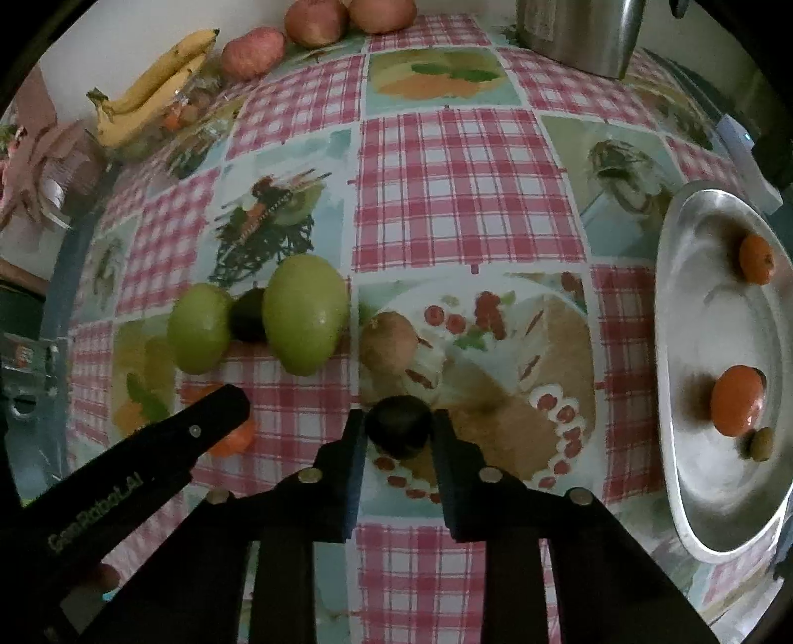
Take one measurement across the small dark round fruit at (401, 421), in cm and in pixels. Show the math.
Physical span: about 2.7 cm
Edge pixels: (383, 453), (415, 397)
Apparent span = sqrt((415 - 383)^2 + (453 - 397)^2) = 64 px
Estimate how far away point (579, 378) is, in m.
0.125
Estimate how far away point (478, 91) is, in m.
0.164
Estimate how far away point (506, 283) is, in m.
0.139
